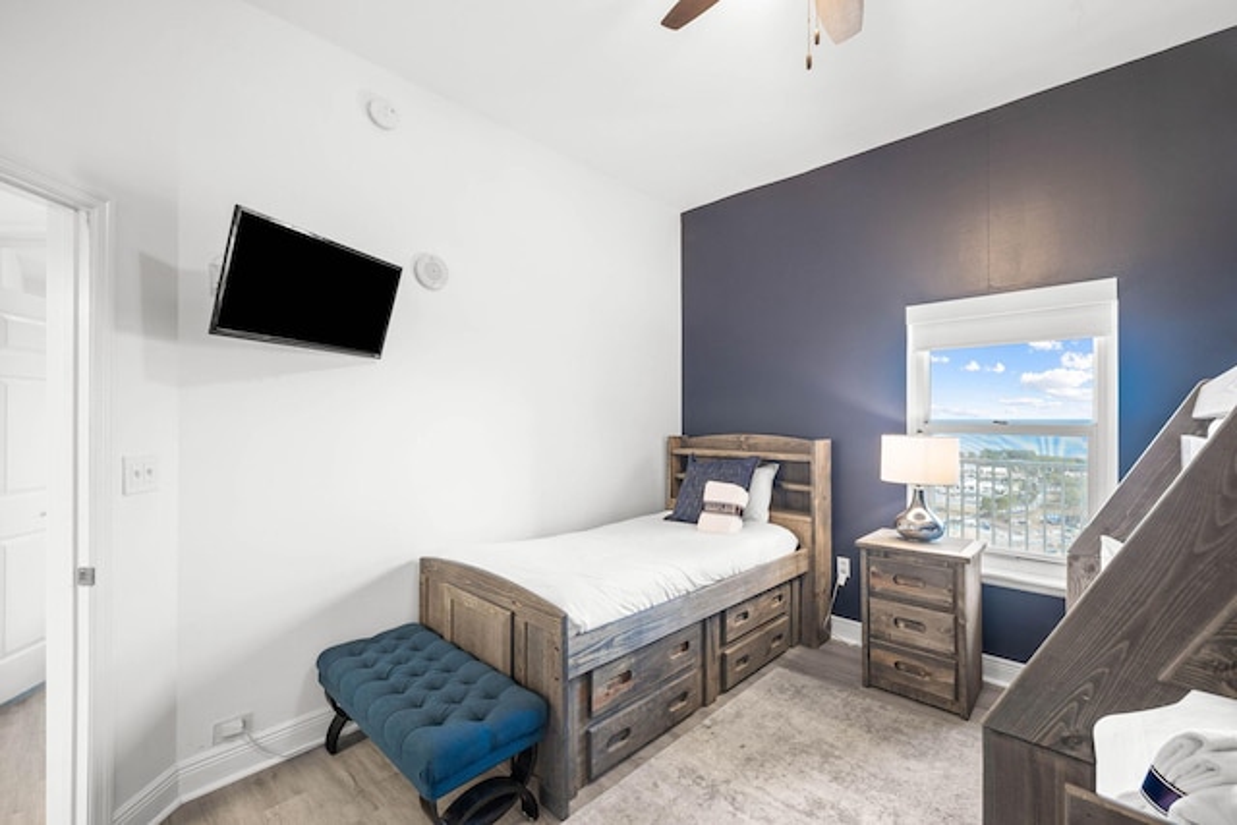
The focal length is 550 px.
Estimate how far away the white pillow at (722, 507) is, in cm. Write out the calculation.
Endpoints: (728, 483), (718, 533)
True size ≈ 28.6 cm
Size in pixels = √((728 - 718)² + (533 - 483)²) = 51 px
Depth = focal length × true size / size in pixels = 550 × 28.6 / 51 = 308.4 cm
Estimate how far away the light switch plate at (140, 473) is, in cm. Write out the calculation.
Endpoints: (140, 455), (140, 494)
True size ≈ 12.8 cm
Size in pixels = 494 - 455 = 39 px
Depth = focal length × true size / size in pixels = 550 × 12.8 / 39 = 180.5 cm
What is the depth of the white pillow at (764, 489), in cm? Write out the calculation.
Endpoints: (767, 462), (755, 522)
True size ≈ 36.7 cm
Size in pixels = √((767 - 755)² + (522 - 462)²) = 61 px
Depth = focal length × true size / size in pixels = 550 × 36.7 / 61 = 330.9 cm
